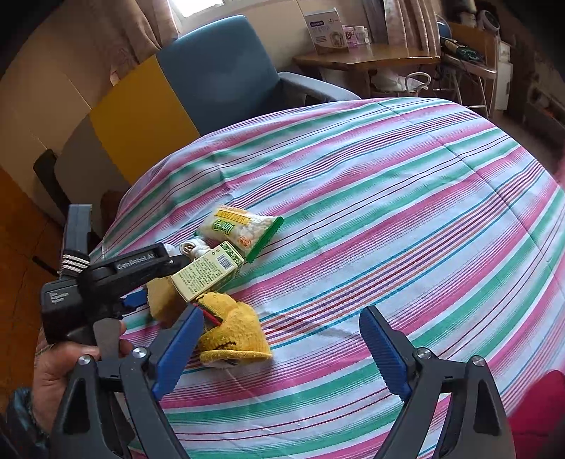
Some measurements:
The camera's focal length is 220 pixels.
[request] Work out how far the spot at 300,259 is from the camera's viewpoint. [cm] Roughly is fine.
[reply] 22 cm
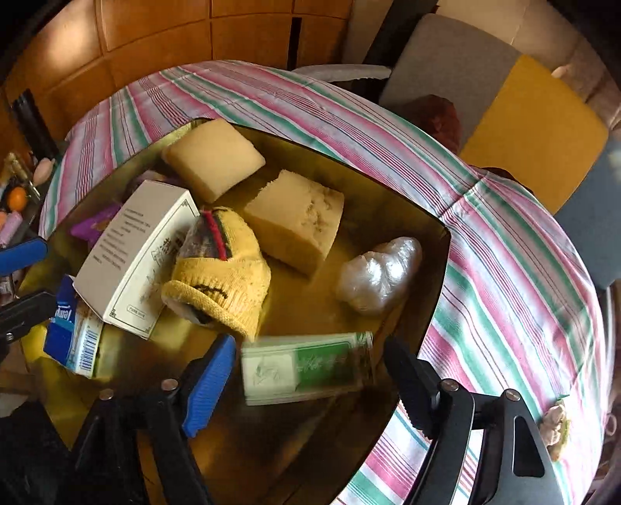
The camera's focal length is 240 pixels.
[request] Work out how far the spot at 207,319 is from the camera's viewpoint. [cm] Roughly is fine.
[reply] 12 cm
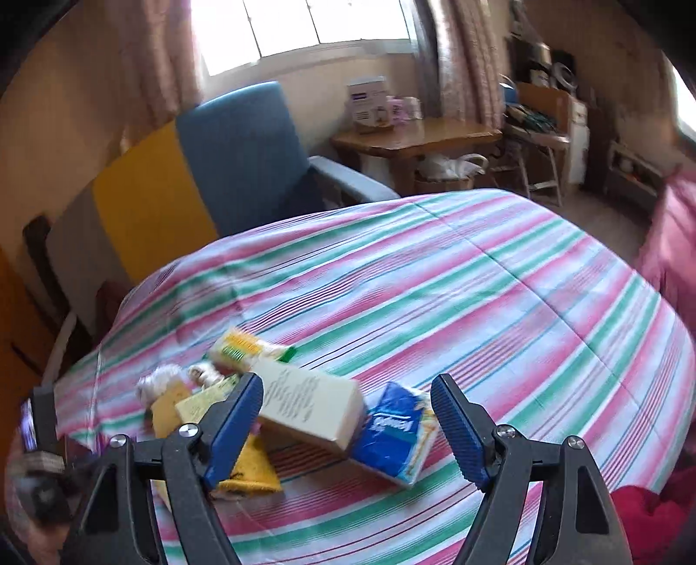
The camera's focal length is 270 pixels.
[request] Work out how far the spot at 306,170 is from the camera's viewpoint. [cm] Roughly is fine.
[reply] 81 cm
